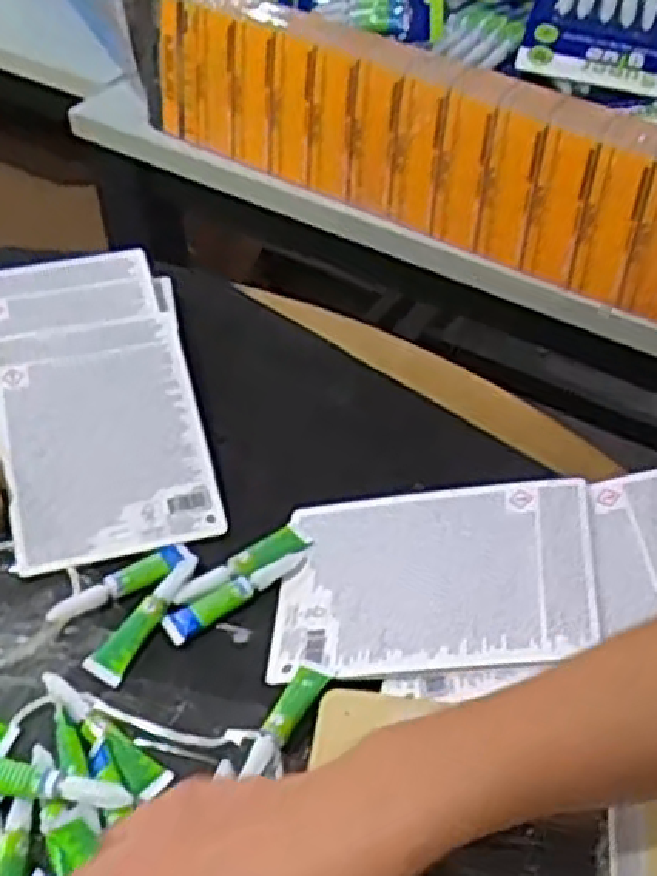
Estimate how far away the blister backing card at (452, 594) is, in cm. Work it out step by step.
Edge pixels: (277, 602), (595, 573)
True size ≈ 17.0 cm
Apparent size = √((595 - 277)² + (602 - 573)²) = 319 px
Focal length ≈ 1020 px
Distance from the camera = focal length · true size / apparent size = 1020 · 17.0 / 319 = 54.4 cm
